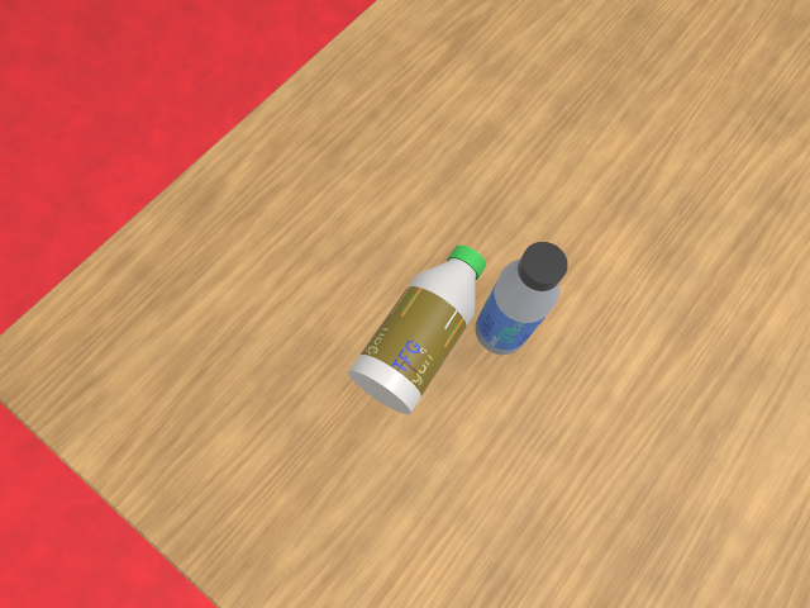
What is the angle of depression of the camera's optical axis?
69 deg.
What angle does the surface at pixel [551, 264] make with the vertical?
90 deg.
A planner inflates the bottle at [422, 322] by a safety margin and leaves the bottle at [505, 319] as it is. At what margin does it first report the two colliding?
0.5 cm.
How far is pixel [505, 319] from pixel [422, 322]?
6.2 cm.
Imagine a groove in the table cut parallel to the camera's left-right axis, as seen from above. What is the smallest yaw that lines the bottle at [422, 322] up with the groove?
57 deg.
